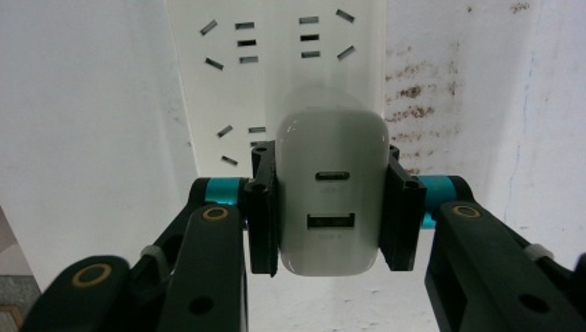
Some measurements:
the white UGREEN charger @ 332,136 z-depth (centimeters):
8.7
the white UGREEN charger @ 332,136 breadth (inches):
1.3
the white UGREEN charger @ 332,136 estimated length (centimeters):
7.3
